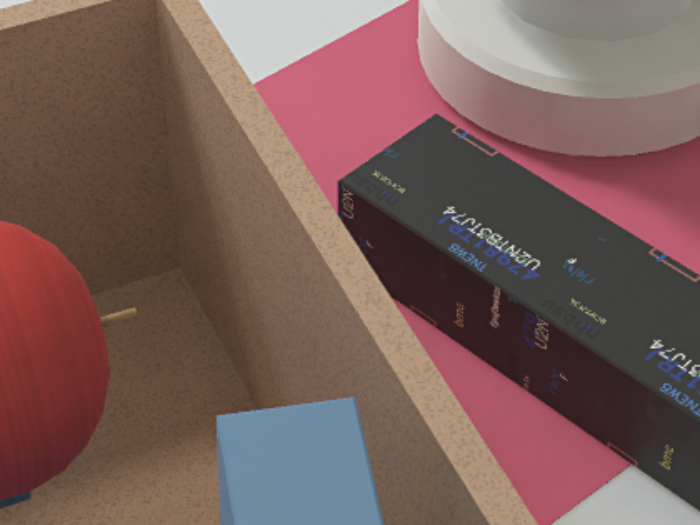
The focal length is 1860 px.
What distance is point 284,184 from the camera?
0.488 m

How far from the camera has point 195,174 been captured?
0.570m

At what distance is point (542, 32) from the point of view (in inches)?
26.38

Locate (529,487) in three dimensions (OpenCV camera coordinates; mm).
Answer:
(54, 68, 569)

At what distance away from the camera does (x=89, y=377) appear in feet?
1.464

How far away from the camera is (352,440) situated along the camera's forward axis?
40.5cm

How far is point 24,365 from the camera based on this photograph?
0.431 meters

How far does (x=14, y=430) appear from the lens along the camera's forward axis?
17.06 inches

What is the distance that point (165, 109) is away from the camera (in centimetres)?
58.1

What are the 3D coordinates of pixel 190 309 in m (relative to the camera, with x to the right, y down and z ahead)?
(-0.053, 0.015, 0.617)

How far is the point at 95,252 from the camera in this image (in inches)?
24.00
